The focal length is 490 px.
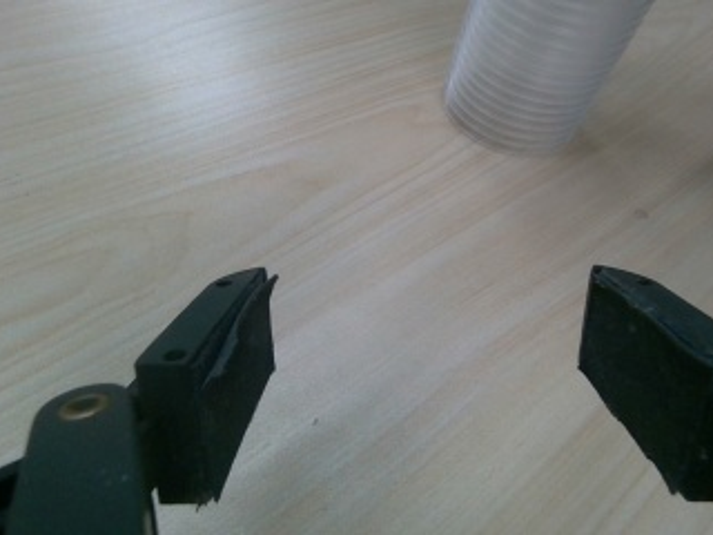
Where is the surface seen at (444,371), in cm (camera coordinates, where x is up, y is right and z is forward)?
(-3.5, 3.0, 16.4)

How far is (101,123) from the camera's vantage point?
207 millimetres

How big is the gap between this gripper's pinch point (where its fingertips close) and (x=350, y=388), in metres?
0.057

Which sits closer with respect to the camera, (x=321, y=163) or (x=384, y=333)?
(x=384, y=333)

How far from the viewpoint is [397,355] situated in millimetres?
165

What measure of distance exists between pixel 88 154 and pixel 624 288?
0.198m

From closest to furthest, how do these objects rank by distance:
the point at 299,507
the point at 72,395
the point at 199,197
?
the point at 72,395
the point at 299,507
the point at 199,197

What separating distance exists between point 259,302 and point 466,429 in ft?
0.303

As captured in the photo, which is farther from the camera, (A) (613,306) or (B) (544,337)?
(B) (544,337)

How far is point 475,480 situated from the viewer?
14.5 cm

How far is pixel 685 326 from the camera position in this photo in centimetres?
7.3

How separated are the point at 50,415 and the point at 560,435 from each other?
0.474 feet

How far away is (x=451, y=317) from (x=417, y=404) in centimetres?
3.6

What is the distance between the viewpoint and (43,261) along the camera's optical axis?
17.0 cm

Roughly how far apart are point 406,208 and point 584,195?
88mm

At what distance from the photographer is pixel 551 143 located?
0.744ft

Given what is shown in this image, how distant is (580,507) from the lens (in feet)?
0.471

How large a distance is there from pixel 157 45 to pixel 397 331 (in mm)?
186

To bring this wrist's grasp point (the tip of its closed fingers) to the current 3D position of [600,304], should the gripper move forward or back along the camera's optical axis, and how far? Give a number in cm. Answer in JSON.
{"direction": "back", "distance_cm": 2.1}

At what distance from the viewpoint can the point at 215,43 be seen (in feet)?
0.812

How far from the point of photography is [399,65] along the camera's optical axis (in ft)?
0.842

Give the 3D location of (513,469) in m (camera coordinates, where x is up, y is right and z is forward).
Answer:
(-0.063, 0.049, 0.148)

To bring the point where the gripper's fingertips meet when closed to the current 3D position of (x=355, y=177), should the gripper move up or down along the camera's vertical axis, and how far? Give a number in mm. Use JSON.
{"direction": "up", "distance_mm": 46}

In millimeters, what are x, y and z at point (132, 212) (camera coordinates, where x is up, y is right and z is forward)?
(20, -83, 185)

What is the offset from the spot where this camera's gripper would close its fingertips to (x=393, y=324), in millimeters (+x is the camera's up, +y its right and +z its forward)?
(-13, -2, 58)

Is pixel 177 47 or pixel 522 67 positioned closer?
pixel 522 67

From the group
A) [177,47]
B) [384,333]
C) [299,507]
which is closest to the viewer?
[299,507]
